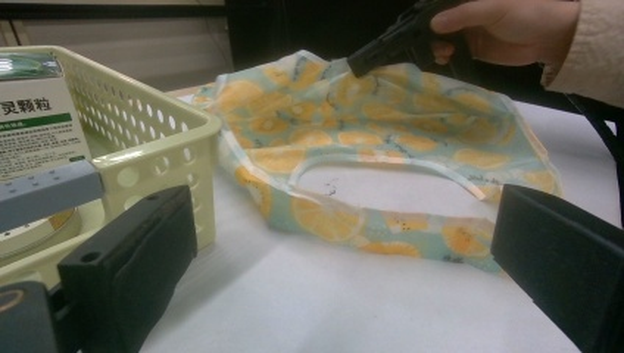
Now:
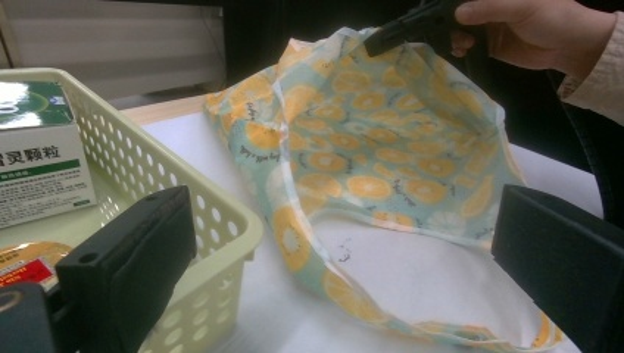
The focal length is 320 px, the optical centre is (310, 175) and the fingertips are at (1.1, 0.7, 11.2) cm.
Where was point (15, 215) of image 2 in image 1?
[15, 167]
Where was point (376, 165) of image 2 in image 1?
[368, 124]
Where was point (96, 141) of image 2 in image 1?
[90, 105]
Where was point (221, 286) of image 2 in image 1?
[191, 185]
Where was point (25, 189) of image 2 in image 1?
[22, 140]
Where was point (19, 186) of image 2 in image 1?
[16, 137]
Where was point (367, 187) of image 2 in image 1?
[357, 140]
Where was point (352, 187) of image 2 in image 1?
[342, 140]
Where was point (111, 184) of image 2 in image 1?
[105, 144]
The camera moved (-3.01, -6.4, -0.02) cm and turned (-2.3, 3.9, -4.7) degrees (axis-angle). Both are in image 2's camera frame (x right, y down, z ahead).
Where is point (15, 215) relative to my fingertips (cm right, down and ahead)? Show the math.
In image 1: (15, 167)
Lens distortion: small
With the camera's turn undone = (15, 167) rotated by (2.3, -3.9, 4.7) degrees = (-27, 126)
Disparity in y = 126 - 215 = -89 px
Pixels from centre = 126 - 175 = -49 px
Depth = (focal length * move down - pixels from centre * move ahead) / disparity = (320 * (-6.4) - (-49) * (-0.02)) / (-89) = (-2048 - 0.98) / (-89) = -2048.98 / (-89) = 23.0 cm
Right of the camera ~ -21.5 cm
Down from the camera ~ 2.9 cm
Offset = (right, down, depth) - fingertips = (-21.5, 2.9, 23.0) - (1.1, 0.7, 11.2) = (-22.6, 2.2, 11.8) cm
Between the fingers? no
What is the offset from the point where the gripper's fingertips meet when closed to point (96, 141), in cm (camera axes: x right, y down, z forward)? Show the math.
In image 1: (90, 105)
Lens distortion: small
With the camera's turn undone = (90, 105) rotated by (2.3, -3.9, 4.7) degrees = (61, 68)
Disparity in y = 68 - 141 = -73 px
Pixels from centre = 68 - 175 = -107 px
Depth = (focal length * move down - pixels from centre * move ahead) / disparity = (320 * (-6.4) - (-107) * (-0.02)) / (-73) = (-2048 - 2.14) / (-73) = -2050.14 / (-73) = 28.1 cm
Right of the camera ~ -19.0 cm
Down from the camera ~ -3.0 cm
Offset = (right, down, depth) - fingertips = (-19.0, -3.0, 28.1) - (1.1, 0.7, 11.2) = (-20.1, -3.7, 16.9) cm
Between the fingers? no
